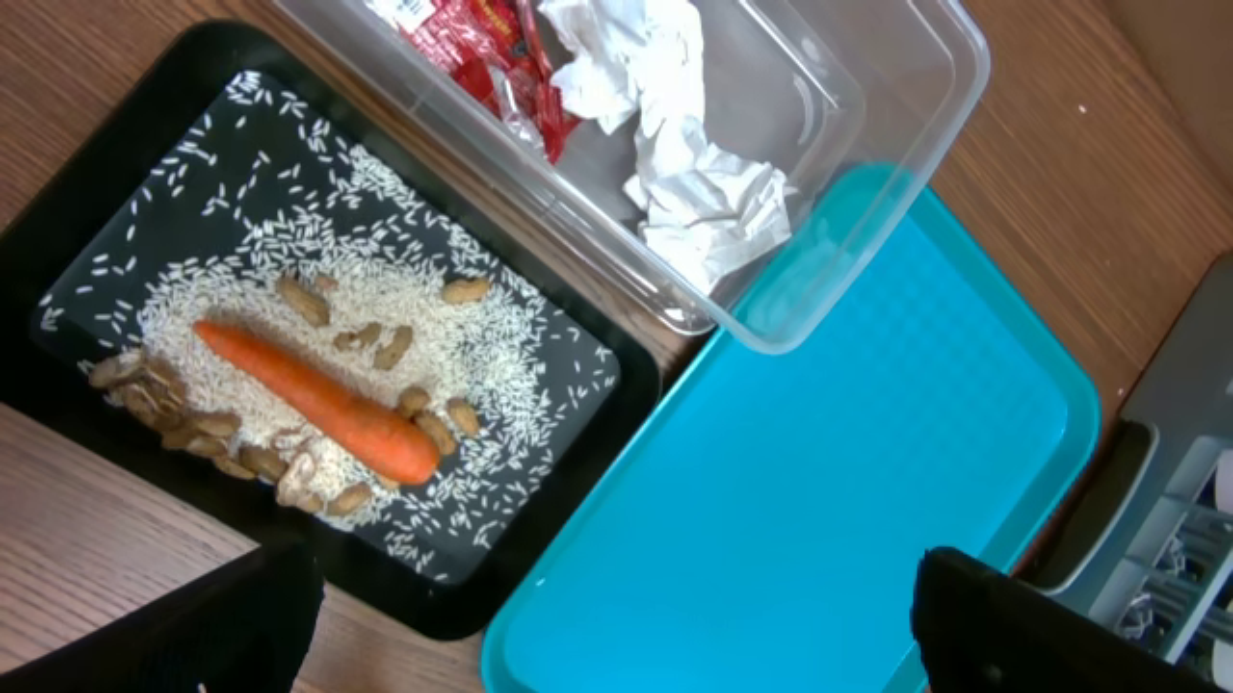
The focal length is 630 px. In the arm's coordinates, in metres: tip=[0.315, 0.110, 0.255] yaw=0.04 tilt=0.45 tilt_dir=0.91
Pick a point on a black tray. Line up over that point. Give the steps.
Black tray: at (106, 222)
Where the gripper would land: (475, 354)
Offset right in the image: about -0.165 m
Offset up in the image: about 0.067 m
Image right, in the arm's axes = (cos(yaw), sin(yaw)) = (cos(0.04), sin(0.04)) = (0.999, 0.040)
Image up, in the arm's axes = (-sin(yaw), cos(yaw)) = (-0.040, 0.999)
Move = offset right * image right + offset up * image up = -0.165 * (0.999, 0.040) + 0.067 * (-0.040, 0.999) = (-0.168, 0.060) m
Goal = tip + move = (0.315, 0.110) + (-0.168, 0.060) = (0.147, 0.170) m
Length of the move = sqrt((-0.168)^2 + 0.060^2) = 0.178 m
Lined up before the move (within 0.02 m)? 0.178 >= 0.02, so no
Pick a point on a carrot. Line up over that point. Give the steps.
Carrot: at (318, 393)
Where the gripper would land: (475, 354)
Offset right in the image: about -0.076 m
Offset up in the image: about -0.014 m
Image right, in the arm's axes = (cos(yaw), sin(yaw)) = (cos(0.04), sin(0.04)) = (0.999, 0.040)
Image up, in the arm's axes = (-sin(yaw), cos(yaw)) = (-0.040, 0.999)
Move = offset right * image right + offset up * image up = -0.076 * (0.999, 0.040) + (-0.014) * (-0.040, 0.999) = (-0.075, -0.017) m
Goal = tip + move = (0.315, 0.110) + (-0.075, -0.017) = (0.240, 0.093) m
Length of the move = sqrt((-0.075)^2 + (-0.017)^2) = 0.077 m
Lined up before the move (within 0.02 m)? 0.077 >= 0.02, so no
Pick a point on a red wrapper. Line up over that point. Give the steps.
Red wrapper: at (484, 41)
Where the gripper would land: (475, 354)
Offset right in the image: about 0.005 m
Offset up in the image: about 0.158 m
Image right, in the arm's axes = (cos(yaw), sin(yaw)) = (cos(0.04), sin(0.04)) = (0.999, 0.040)
Image up, in the arm's axes = (-sin(yaw), cos(yaw)) = (-0.040, 0.999)
Move = offset right * image right + offset up * image up = 0.005 * (0.999, 0.040) + 0.158 * (-0.040, 0.999) = (-0.001, 0.158) m
Goal = tip + move = (0.315, 0.110) + (-0.001, 0.158) = (0.314, 0.268) m
Length of the move = sqrt((-0.001)^2 + 0.158^2) = 0.158 m
Lined up before the move (within 0.02 m)? 0.158 >= 0.02, so no
